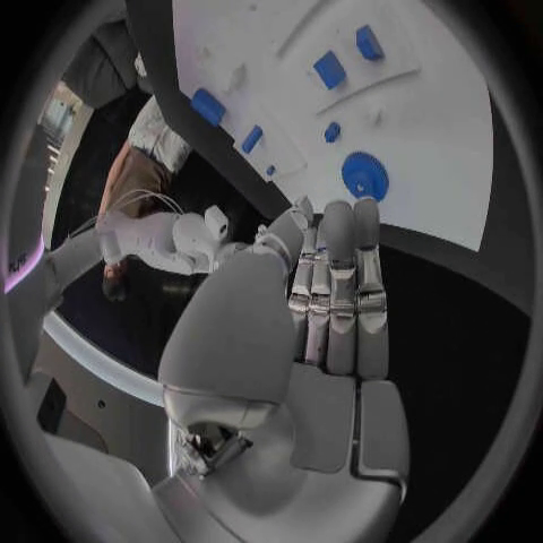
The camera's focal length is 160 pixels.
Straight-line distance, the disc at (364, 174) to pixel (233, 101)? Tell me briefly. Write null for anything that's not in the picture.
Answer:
About 8.7 inches apart.
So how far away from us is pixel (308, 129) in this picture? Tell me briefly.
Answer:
Depth: 6.8 inches.
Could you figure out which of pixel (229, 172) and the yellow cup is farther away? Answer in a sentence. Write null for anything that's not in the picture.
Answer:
null
